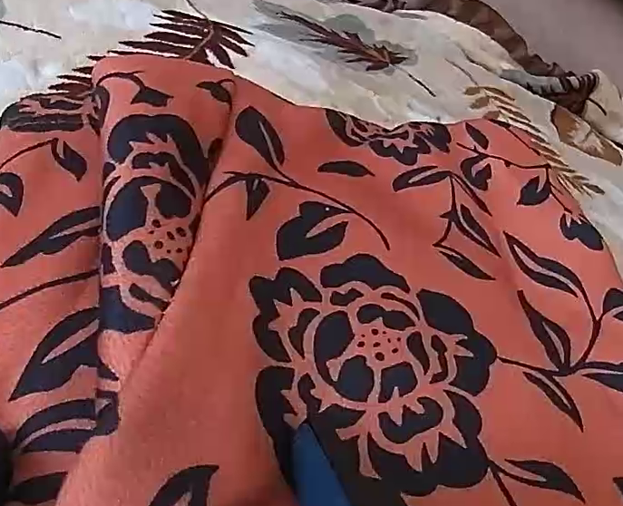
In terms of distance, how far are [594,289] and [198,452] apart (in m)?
0.174

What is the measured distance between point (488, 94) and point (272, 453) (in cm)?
47.6

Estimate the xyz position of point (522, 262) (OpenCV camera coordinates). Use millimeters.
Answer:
(81, 2, 202)

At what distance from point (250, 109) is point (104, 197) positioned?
7.0 centimetres

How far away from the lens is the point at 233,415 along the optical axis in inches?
4.03

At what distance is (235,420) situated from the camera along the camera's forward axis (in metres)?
0.102

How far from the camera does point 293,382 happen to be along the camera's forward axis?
119mm

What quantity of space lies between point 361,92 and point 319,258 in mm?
238

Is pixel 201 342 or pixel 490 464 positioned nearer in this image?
pixel 201 342

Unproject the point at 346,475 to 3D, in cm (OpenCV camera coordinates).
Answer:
(0.8, 3.9, 9.4)

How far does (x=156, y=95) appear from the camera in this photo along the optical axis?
0.152 m

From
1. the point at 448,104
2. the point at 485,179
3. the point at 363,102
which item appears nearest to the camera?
the point at 485,179

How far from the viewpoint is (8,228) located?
12.0cm

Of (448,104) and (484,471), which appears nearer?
(484,471)

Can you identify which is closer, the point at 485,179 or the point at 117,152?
the point at 117,152

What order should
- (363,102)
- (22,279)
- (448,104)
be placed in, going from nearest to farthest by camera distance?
(22,279) → (363,102) → (448,104)

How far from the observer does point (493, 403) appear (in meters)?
0.144

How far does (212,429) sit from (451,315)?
0.087 meters

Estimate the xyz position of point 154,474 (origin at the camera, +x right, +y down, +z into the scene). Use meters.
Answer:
(-0.025, 0.038, 0.087)

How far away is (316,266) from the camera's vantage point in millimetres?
147

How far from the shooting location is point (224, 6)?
0.385m

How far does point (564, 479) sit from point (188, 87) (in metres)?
0.159

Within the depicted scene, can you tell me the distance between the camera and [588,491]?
0.137 meters
